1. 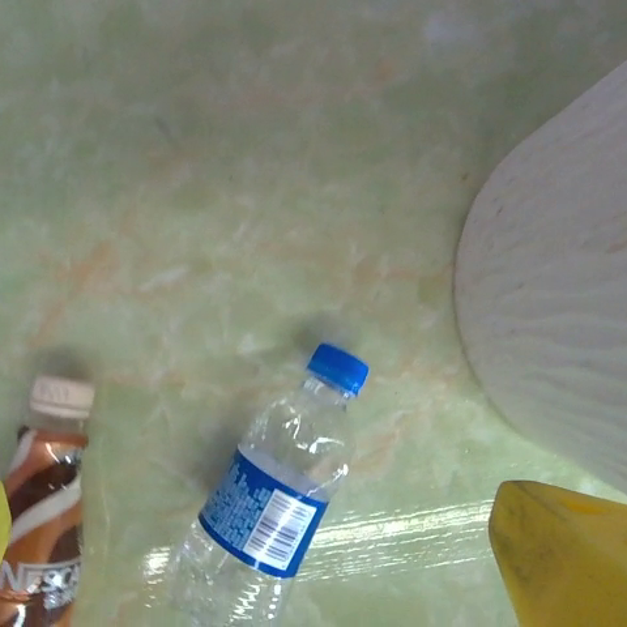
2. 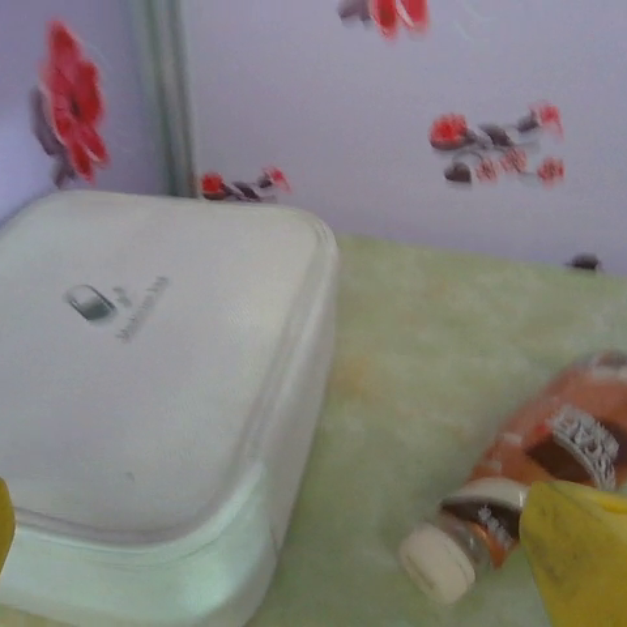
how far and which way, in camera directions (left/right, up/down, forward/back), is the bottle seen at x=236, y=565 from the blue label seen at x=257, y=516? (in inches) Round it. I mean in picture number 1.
left 0 inches, down 1 inch and forward 0 inches

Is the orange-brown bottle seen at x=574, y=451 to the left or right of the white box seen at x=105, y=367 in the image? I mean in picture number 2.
right

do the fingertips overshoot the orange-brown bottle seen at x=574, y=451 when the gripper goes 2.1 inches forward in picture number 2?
no

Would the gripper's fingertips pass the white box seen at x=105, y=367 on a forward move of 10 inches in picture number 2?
yes

